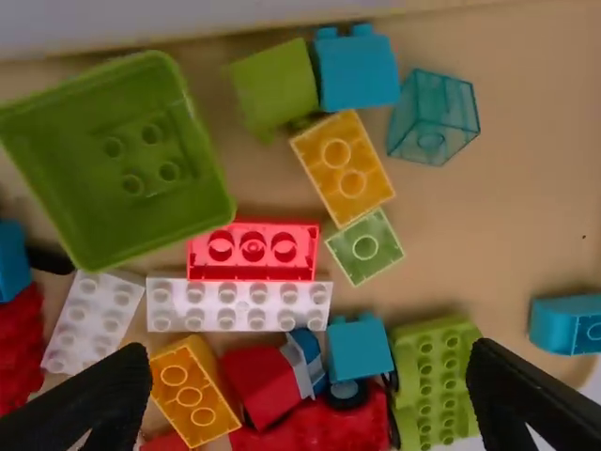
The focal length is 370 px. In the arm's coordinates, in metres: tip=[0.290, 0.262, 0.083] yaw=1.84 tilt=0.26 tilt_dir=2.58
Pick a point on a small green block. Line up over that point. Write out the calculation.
Small green block: pixel (364, 246)
Where the gripper would land: (273, 244)
Gap right in the image ≈ 0.045 m
Gap up in the image ≈ 0.000 m
Image right, in the arm's axes = (cos(yaw), sin(yaw)) = (cos(1.84), sin(1.84)) = (-0.266, 0.964)
Image up, in the arm's axes = (-sin(yaw), cos(yaw)) = (-0.964, -0.266)
Move = gap right × image right + gap up × image up = 0.045 × (-0.266, 0.964) + 0.000 × (-0.964, -0.266) = (-0.012, 0.043) m
New position = tip + move = (0.290, 0.262) + (-0.012, 0.043) = (0.278, 0.305) m
Length of the move = √((-0.012)² + 0.043²) = 0.045 m
Lined up before moving (within 0.02 m)? 0.045 ≥ 0.02, so no
